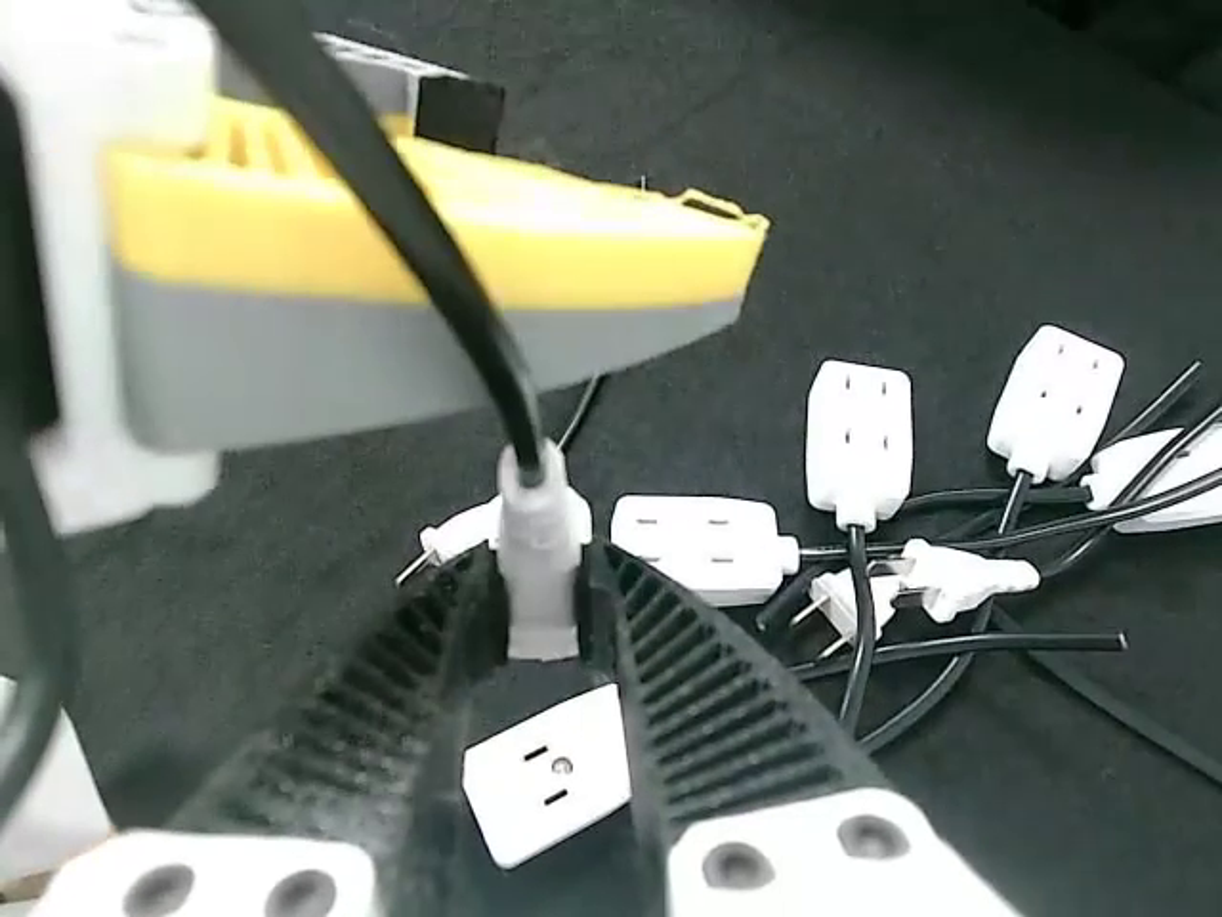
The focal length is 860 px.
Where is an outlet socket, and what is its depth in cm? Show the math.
Location: (547, 768)
Endpoints: (527, 718), (582, 829)
Span in pixels = sqrt((582 - 527)**2 + (829 - 718)**2) = 124 px
Actual span ~ 3.0 cm
Depth = focal length * actual span / span in pixels = 860 * 3.0 / 124 = 20.8 cm
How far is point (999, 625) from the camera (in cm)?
25.8
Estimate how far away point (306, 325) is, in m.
0.07
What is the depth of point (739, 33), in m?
0.39
